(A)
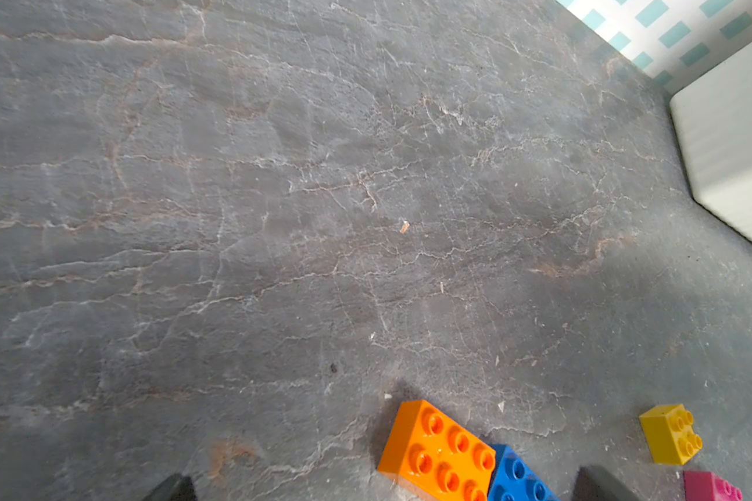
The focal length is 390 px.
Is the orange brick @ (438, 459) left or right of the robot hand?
Right
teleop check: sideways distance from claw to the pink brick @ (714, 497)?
Right: 24.1 centimeters
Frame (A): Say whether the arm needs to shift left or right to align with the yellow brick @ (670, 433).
Right
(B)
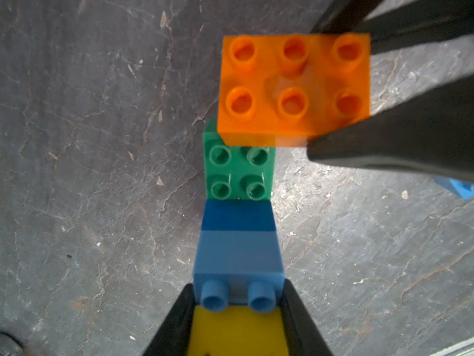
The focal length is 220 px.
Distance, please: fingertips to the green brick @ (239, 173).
Roughly 5.1 centimeters
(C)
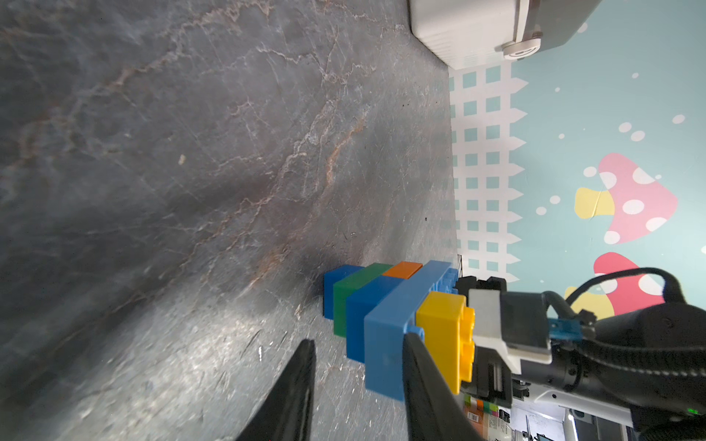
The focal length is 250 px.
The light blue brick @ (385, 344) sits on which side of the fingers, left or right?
Right
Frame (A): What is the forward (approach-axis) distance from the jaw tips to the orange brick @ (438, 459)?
Roughly 5.7 centimeters
